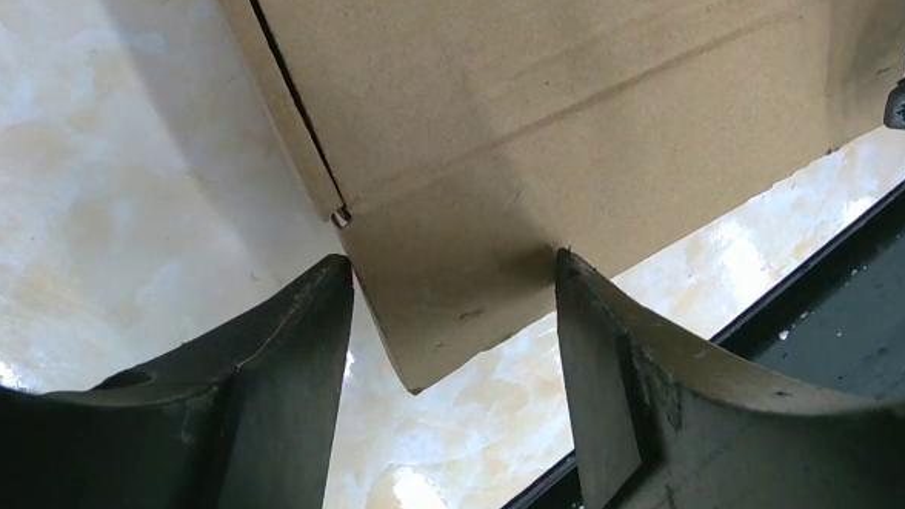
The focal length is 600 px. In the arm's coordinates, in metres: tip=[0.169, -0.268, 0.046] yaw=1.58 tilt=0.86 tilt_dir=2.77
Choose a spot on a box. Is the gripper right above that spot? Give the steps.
Box: at (527, 37)
Where the gripper would land: (451, 269)
Gap right in the image ≈ 0.010 m
Gap up in the image ≈ 0.054 m
Image right, in the arm's axes = (cos(yaw), sin(yaw)) = (cos(1.58), sin(1.58)) = (-0.009, 1.000)
Image up, in the arm's axes = (-sin(yaw), cos(yaw)) = (-1.000, -0.009)
Move = gap right * image right + gap up * image up = 0.010 * (-0.009, 1.000) + 0.054 * (-1.000, -0.009) = (-0.054, 0.010) m
Goal = tip + move = (0.169, -0.268) + (-0.054, 0.010) = (0.115, -0.258) m
Distance to move = sqrt((-0.054)^2 + 0.010^2) = 0.055 m
Lined up (within 0.02 m)? 0.055 >= 0.02, so no
